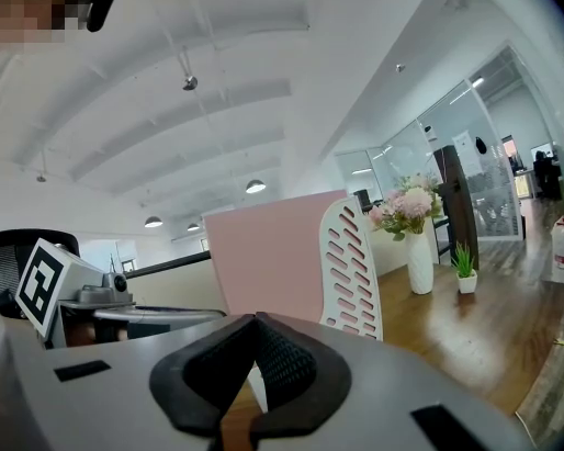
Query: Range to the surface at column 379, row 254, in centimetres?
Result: 64.8 cm
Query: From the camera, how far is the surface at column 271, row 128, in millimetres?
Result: 3883 mm
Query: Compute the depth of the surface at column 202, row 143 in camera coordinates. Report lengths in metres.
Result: 3.486 m
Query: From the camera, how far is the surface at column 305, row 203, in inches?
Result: 9.7 in
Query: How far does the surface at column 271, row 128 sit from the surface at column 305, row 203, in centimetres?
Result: 437.5 cm
